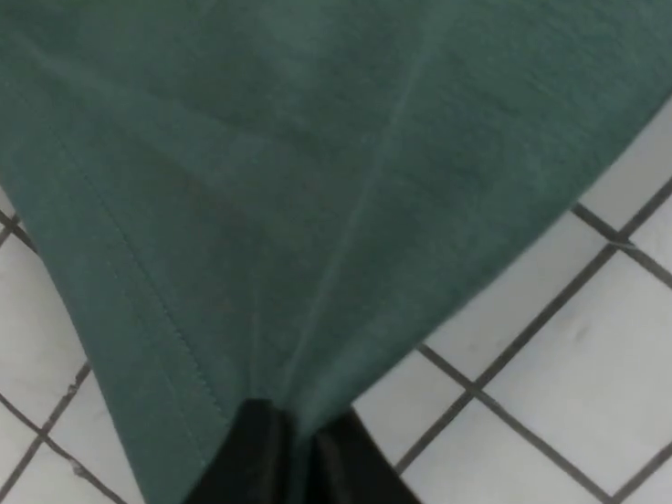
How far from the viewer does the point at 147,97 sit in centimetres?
19.8

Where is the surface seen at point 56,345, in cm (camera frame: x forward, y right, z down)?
(22.3, -7.7, 2.6)

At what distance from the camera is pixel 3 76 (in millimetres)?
208

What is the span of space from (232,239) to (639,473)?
10.7 centimetres

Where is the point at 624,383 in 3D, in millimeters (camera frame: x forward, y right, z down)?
(189, 64, 29)

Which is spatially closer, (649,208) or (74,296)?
(649,208)

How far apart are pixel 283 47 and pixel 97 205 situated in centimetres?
6.4

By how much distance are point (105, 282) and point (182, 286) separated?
0.076ft

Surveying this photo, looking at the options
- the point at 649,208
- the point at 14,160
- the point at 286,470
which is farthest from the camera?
the point at 14,160

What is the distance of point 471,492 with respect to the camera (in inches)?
8.00

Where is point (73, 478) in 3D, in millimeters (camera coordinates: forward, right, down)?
(232, -75, 65)

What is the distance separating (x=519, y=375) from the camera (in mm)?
194

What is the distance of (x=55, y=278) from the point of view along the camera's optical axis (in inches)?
8.51

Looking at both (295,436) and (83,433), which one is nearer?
(295,436)

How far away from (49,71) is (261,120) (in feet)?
0.19

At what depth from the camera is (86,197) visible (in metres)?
0.21

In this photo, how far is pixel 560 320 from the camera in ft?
0.62

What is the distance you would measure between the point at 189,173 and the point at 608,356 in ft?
0.35

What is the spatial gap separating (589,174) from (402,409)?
71 mm

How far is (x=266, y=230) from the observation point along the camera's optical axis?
0.633 ft

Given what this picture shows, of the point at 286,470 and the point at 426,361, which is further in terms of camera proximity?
the point at 426,361

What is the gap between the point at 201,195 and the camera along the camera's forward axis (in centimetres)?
19.8

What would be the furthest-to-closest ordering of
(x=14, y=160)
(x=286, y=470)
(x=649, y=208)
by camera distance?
(x=14, y=160) → (x=649, y=208) → (x=286, y=470)
